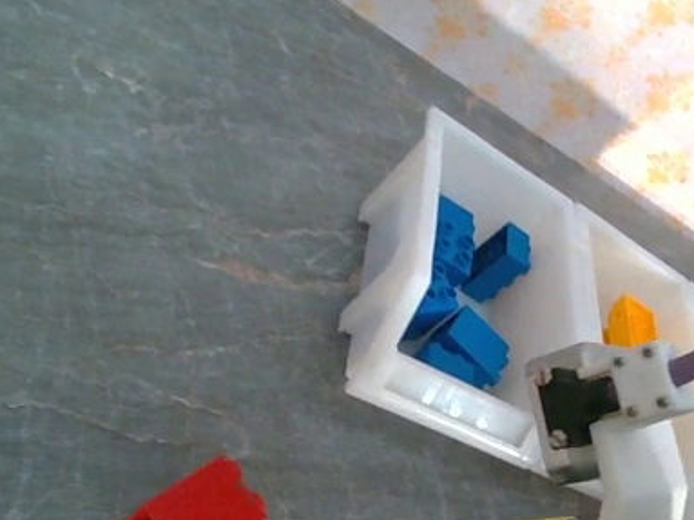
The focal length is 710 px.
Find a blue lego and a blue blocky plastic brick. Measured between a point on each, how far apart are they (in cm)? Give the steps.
Blue lego: pixel (455, 221), depth ≈ 45.5 cm
Blue blocky plastic brick: pixel (504, 254), depth ≈ 45.5 cm
Offset across the image ≈ 3.7 cm
Depth offset = 45.5 - 45.5 = 0.0 cm
Straight-line distance = √(offset across the image² + depth offset²) = √(3.7² + 0.0²) = 3.7 cm
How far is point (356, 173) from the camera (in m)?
0.479
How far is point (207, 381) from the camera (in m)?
0.331
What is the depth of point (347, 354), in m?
0.394
